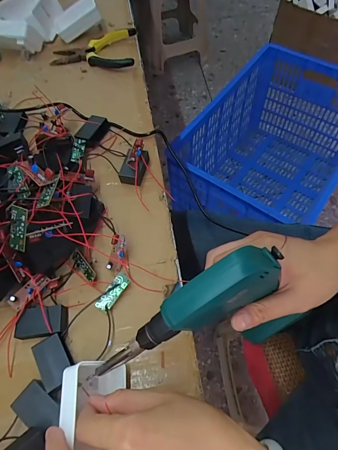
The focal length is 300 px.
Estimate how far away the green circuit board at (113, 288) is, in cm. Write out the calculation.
Edge pixels: (126, 275), (99, 309)
True size across the line of sight ~ 4.8 cm
Apparent size = sqrt((126 - 99)**2 + (309 - 275)**2) = 43 px
Distance from the camera = focal length * true size / apparent size = 300 * 4.8 / 43 = 33.5 cm
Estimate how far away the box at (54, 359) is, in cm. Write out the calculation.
Edge pixels: (41, 341), (60, 386)
True size across the line of sight ~ 4.9 cm
Apparent size = sqrt((60 - 41)**2 + (386 - 341)**2) = 49 px
Distance from the camera = focal length * true size / apparent size = 300 * 4.9 / 49 = 30.0 cm
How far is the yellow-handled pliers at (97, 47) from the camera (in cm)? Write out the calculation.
Edge pixels: (49, 64), (136, 30)
True size across the line of sight ~ 16.8 cm
Apparent size = sqrt((136 - 49)**2 + (64 - 30)**2) = 93 px
Distance from the camera = focal length * true size / apparent size = 300 * 16.8 / 93 = 54.2 cm
